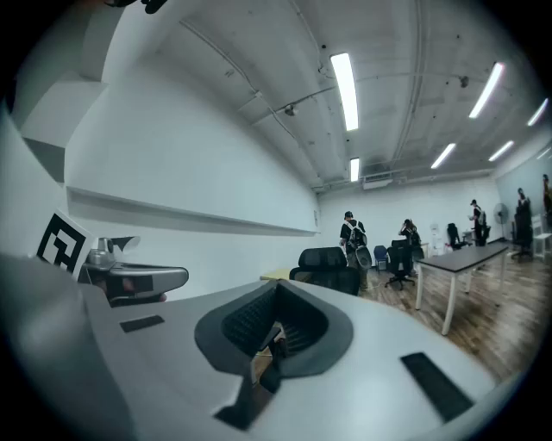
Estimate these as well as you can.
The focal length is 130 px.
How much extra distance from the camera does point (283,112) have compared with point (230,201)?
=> Approx. 0.51m
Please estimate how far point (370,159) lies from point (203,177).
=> Approx. 4.31m
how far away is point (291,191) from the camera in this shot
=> Approx. 2.88m
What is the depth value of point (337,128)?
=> Approx. 2.20m
